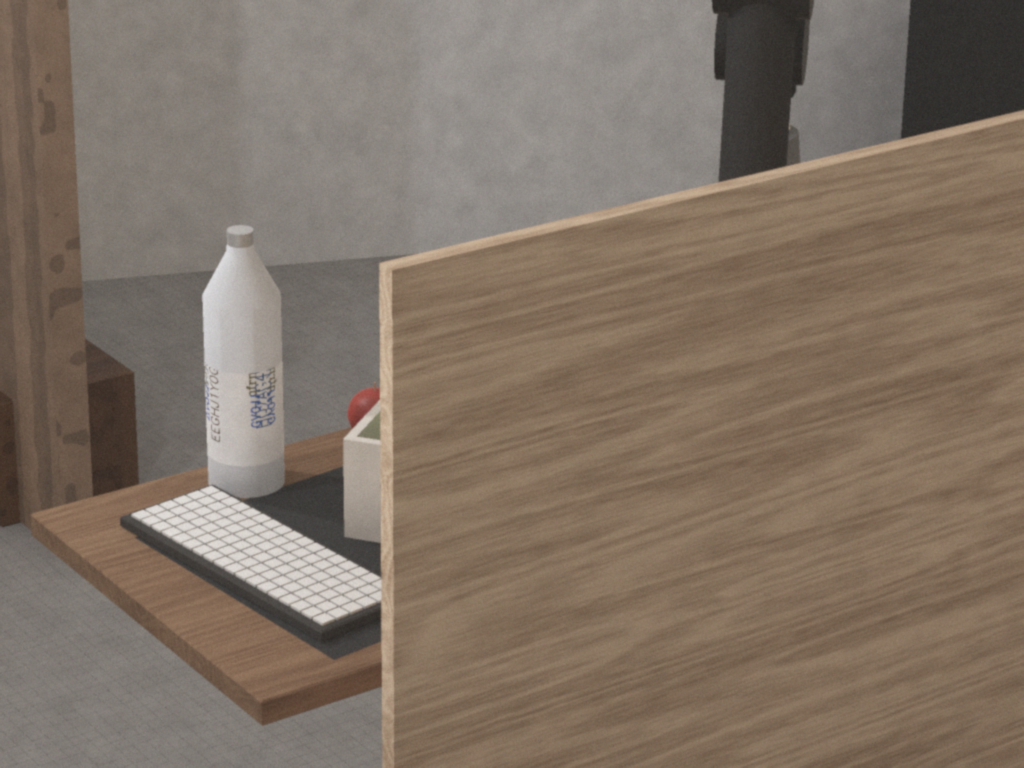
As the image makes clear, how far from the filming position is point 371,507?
10.572 ft

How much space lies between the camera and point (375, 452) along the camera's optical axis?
3194mm

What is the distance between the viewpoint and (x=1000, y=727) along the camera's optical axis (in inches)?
125.91

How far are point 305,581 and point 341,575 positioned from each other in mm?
40

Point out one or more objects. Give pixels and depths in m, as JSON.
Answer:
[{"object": "bottle", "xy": [243, 372], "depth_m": 3.273}]

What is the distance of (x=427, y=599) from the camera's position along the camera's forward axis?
2.644 meters

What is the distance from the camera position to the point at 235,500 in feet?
10.796

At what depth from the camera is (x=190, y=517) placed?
3250 mm

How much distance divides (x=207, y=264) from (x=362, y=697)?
1.882 meters

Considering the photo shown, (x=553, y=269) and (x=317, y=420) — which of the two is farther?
(x=317, y=420)

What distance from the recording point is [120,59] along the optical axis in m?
6.058

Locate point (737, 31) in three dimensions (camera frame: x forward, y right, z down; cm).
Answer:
(327.7, 25.4, -39.7)

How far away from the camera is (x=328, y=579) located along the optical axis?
10.228ft

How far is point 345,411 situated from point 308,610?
2581mm

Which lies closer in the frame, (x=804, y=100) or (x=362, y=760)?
(x=362, y=760)

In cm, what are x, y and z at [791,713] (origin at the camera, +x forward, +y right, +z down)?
(298.8, 28.7, 33.8)

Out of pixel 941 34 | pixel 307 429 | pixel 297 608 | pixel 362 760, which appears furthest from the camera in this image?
pixel 941 34

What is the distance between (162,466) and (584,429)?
279.7cm
